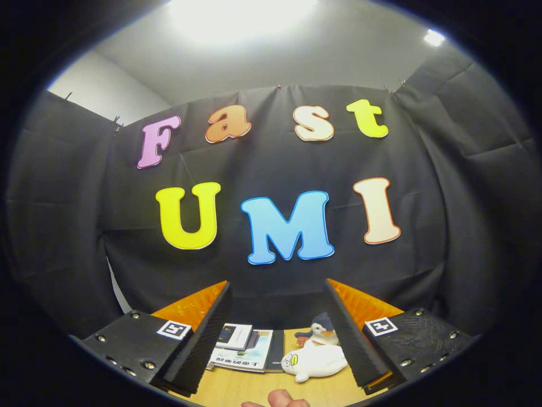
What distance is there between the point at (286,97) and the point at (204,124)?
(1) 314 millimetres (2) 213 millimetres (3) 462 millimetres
(3)
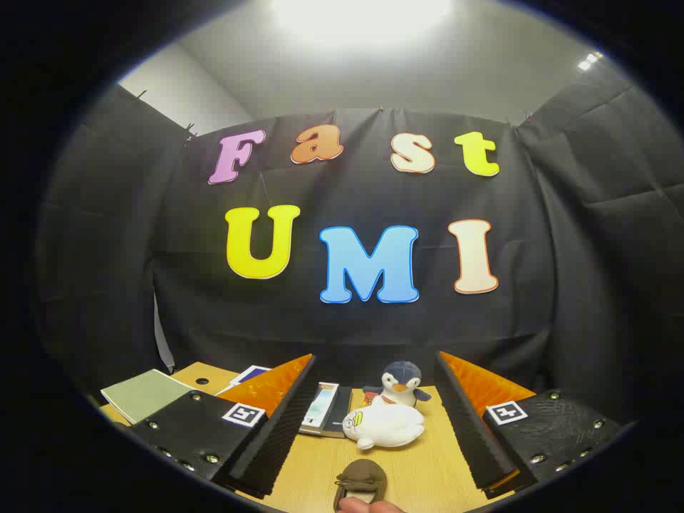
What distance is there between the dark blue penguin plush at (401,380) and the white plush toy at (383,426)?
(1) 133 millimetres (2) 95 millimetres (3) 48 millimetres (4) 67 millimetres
(1)
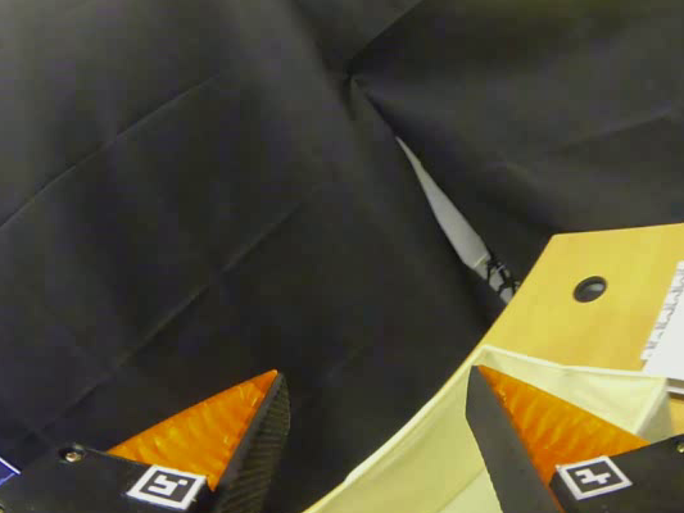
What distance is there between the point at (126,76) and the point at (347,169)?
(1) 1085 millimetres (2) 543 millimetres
(2)
